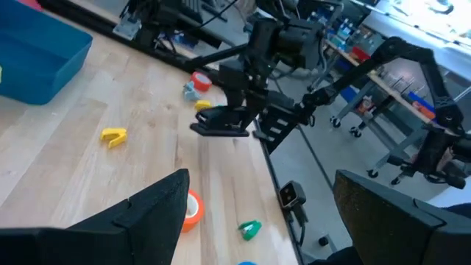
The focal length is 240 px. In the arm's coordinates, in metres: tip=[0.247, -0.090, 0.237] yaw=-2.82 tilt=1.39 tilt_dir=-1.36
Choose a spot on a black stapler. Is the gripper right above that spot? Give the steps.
Black stapler: at (221, 127)
Where the gripper would land: below the picture
Gap right in the picture ≈ 0.039 m
Gap up in the picture ≈ 0.280 m
Picture right, in the arm's axes = (cos(yaw), sin(yaw)) = (cos(-2.82), sin(-2.82)) = (-0.949, -0.316)
Picture up, in the arm's axes = (-sin(yaw), cos(yaw)) = (0.316, -0.949)
Move = gap right * picture right + gap up * picture up = 0.039 * (-0.949, -0.316) + 0.280 * (0.316, -0.949) = (0.051, -0.278) m
New position = tip + move = (0.247, -0.090) + (0.051, -0.278) = (0.298, -0.368) m
Distance to move = sqrt(0.051^2 + (-0.278)^2) = 0.283 m
Lined up (within 0.02 m)? 0.283 >= 0.02, so no
